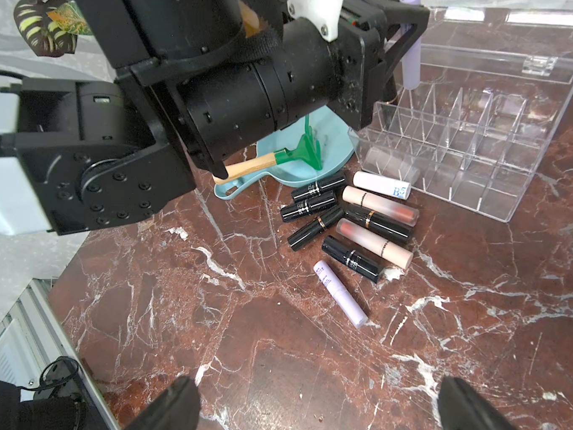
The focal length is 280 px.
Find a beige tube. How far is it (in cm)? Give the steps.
Pixel: (375, 243)
Endpoints: (337, 223), (410, 262)
Size in the image = √((410 − 337)² + (262 − 223)²) = 83 px
Physical size ≈ 9.3 cm
Depth = focal length × physical size ÷ size in the image = 280 × 9.3 ÷ 83 = 31.4 cm
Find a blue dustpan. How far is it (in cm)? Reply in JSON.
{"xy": [294, 173], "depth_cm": 41.1}
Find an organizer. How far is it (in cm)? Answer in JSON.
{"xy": [488, 152], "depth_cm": 32.2}
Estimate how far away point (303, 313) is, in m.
0.339
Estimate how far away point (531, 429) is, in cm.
23.2
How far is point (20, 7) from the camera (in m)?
0.340
